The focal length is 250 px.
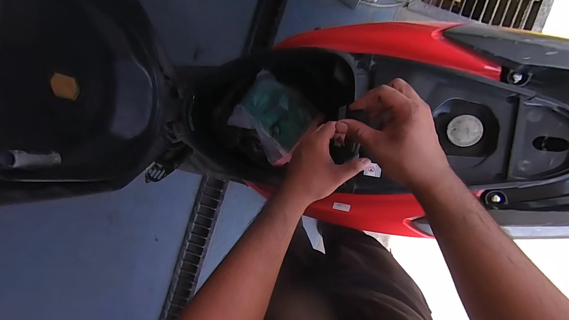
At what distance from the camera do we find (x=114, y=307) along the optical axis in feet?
4.813

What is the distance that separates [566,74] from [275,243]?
0.514 meters

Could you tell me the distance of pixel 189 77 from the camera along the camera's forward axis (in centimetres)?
59.4

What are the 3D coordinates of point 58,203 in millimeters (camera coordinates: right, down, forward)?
(-1070, 205, 1189)

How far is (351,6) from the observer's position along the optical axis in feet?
3.741

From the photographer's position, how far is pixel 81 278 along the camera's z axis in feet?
4.833

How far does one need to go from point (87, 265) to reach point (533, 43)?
2.005 metres

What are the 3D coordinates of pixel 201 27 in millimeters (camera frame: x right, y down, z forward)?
(-371, -593, 1125)

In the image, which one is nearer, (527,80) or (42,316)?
(527,80)

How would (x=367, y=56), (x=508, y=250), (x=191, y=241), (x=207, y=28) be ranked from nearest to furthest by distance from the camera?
1. (x=508, y=250)
2. (x=367, y=56)
3. (x=207, y=28)
4. (x=191, y=241)

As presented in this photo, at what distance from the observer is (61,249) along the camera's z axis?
1354mm

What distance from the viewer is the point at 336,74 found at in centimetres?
51.9

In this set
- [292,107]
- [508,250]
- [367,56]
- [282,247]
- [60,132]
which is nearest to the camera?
[508,250]

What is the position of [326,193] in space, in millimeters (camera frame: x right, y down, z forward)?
(62, 49, 365)

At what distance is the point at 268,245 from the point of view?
320 millimetres

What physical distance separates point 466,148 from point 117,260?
172.7 cm

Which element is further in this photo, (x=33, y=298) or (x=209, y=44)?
(x=33, y=298)

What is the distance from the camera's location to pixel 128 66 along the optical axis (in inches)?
20.19

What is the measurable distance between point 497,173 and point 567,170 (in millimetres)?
94

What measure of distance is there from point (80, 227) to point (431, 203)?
1621 millimetres

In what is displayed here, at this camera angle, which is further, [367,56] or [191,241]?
[191,241]

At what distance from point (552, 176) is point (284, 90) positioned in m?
0.545

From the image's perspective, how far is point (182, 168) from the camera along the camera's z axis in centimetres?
94.2
